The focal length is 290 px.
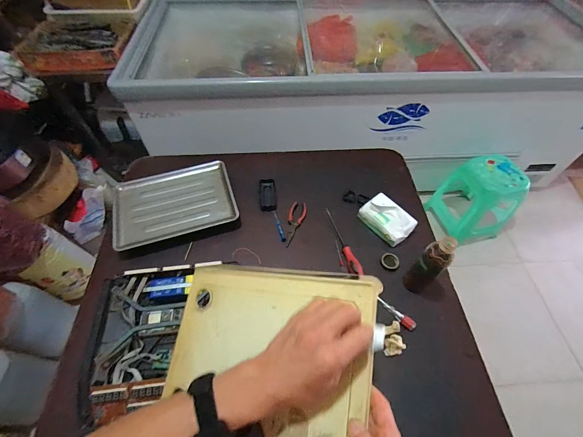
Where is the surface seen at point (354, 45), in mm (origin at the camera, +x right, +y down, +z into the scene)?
(393, -1073, 1813)

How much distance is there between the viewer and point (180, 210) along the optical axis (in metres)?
0.88

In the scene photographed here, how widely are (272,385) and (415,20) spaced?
2.23 m

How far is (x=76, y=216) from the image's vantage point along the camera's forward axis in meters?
1.42

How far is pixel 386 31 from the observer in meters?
1.80

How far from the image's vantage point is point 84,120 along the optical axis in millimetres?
1832

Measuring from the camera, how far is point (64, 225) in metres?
1.35

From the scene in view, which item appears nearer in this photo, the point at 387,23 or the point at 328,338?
the point at 328,338

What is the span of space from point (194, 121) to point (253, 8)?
95.5cm

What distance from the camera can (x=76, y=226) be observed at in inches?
56.69

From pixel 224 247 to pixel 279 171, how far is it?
309 millimetres

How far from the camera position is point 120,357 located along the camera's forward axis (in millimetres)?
621

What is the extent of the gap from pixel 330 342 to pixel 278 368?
63 mm

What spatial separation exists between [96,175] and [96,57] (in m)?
0.58

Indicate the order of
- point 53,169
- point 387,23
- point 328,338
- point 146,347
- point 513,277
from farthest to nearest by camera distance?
point 387,23 → point 513,277 → point 53,169 → point 146,347 → point 328,338

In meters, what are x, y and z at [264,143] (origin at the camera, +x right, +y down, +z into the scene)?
(-0.159, -0.452, 1.759)

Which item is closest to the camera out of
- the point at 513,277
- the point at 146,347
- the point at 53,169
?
the point at 146,347

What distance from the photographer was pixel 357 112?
5.488 ft

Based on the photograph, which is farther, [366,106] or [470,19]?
[470,19]

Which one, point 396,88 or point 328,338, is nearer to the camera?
point 328,338

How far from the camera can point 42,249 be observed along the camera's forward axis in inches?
44.26

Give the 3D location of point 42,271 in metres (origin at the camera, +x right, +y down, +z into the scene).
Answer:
(-0.990, 0.211, 1.168)

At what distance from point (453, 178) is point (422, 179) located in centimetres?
18.4
